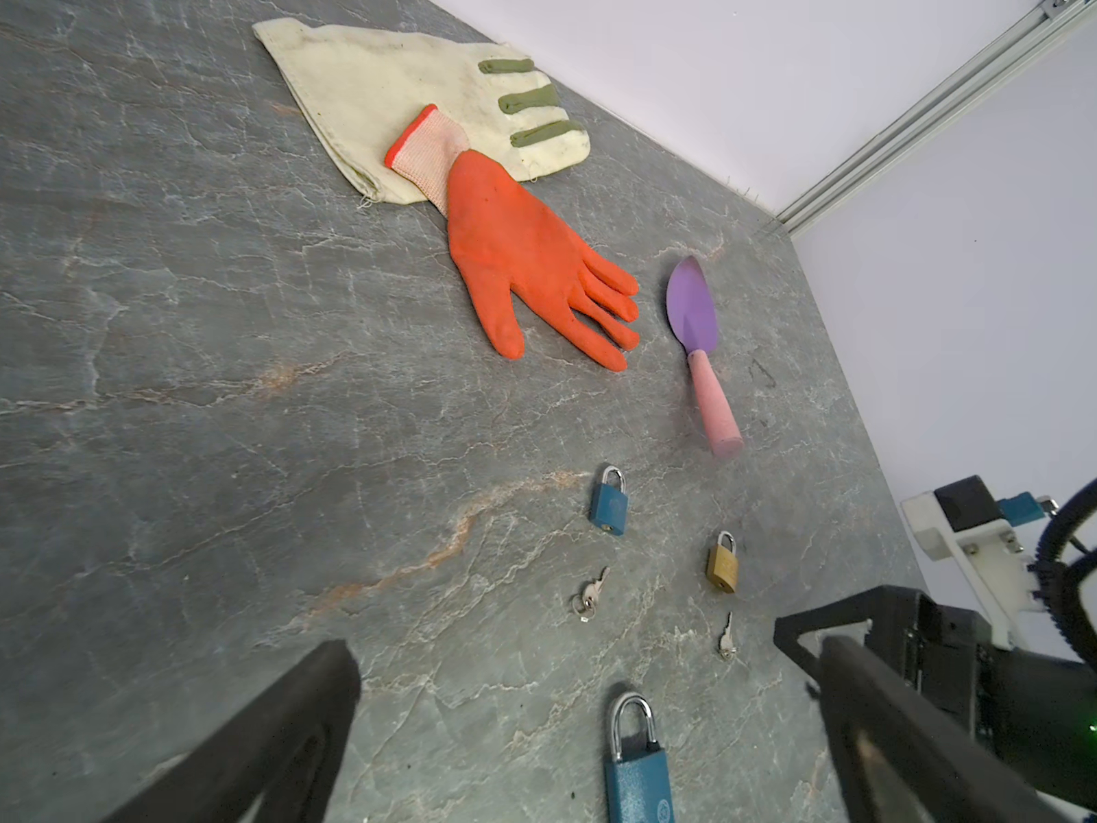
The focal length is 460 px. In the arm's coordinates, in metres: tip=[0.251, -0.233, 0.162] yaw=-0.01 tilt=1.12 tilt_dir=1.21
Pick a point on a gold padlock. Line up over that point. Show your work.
Gold padlock: pixel (720, 570)
Spot straight below the gripper: (365, 690)
Gap right in the image ≈ 0.230 m
Gap up in the image ≈ 0.073 m
Image right, in the arm's axes = (cos(yaw), sin(yaw)) = (cos(-0.01), sin(-0.01)) = (1.000, -0.010)
Image up, in the arm's axes = (-sin(yaw), cos(yaw)) = (0.010, 1.000)
Move = gap right · image right + gap up · image up = 0.230 · (1.000, -0.010) + 0.073 · (0.010, 1.000) = (0.231, 0.071) m
New position = tip + move = (0.251, -0.233) + (0.231, 0.071) = (0.482, -0.162) m
Distance to move = √(0.231² + 0.071²) = 0.242 m
Lined up before the move (within 0.02 m)? 0.242 ≥ 0.02, so no
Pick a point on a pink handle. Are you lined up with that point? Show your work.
Pink handle: pixel (720, 424)
Spot straight below the gripper: (365, 690)
Gap right in the image ≈ 0.226 m
Gap up in the image ≈ 0.175 m
Image right, in the arm's axes = (cos(yaw), sin(yaw)) = (cos(-0.01), sin(-0.01)) = (1.000, -0.010)
Image up, in the arm's axes = (-sin(yaw), cos(yaw)) = (0.010, 1.000)
Move = gap right · image right + gap up · image up = 0.226 · (1.000, -0.010) + 0.175 · (0.010, 1.000) = (0.228, 0.173) m
New position = tip + move = (0.251, -0.233) + (0.228, 0.173) = (0.479, -0.060) m
Distance to move = √(0.228² + 0.173²) = 0.286 m
Lined up (within 0.02 m)? 0.286 ≥ 0.02, so no
